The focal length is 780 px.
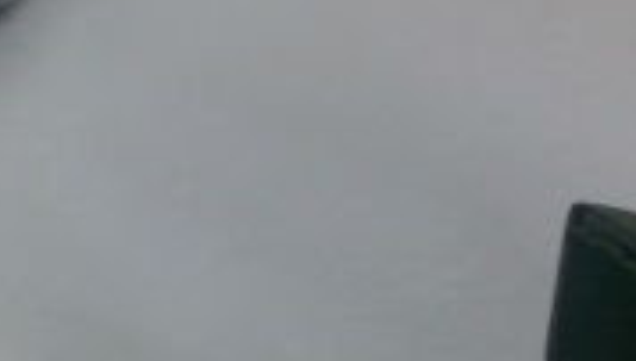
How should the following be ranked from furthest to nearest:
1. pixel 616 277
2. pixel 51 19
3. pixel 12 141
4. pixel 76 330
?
pixel 51 19, pixel 12 141, pixel 76 330, pixel 616 277

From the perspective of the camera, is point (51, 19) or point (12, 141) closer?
point (12, 141)

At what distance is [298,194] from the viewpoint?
16.0 centimetres

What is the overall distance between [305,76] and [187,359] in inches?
2.84

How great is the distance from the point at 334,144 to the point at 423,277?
34 mm

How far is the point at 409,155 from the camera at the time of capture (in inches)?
6.67

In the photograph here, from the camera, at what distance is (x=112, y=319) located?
0.458ft

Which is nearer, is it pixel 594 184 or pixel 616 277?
pixel 616 277

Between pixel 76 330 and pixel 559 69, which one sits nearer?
pixel 76 330

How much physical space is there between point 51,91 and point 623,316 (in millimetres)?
126

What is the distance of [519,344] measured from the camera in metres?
0.147

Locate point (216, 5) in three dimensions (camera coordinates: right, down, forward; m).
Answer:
(-0.025, -0.043, 0.190)

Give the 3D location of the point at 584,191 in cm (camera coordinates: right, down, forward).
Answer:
(5.1, 0.2, 16.8)

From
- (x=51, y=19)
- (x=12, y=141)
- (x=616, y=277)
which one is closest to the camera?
(x=616, y=277)

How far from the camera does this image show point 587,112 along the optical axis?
18.2 cm

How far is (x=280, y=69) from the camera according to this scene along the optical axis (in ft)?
0.590

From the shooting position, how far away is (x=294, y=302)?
0.146 metres

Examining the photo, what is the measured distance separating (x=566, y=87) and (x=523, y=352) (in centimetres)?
6.6

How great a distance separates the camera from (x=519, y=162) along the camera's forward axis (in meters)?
0.171

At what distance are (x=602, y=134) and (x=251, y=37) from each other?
78mm

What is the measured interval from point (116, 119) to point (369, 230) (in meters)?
0.059

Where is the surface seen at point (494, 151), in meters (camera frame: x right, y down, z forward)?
(0.035, -0.006, 0.172)

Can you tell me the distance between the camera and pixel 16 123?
0.534ft
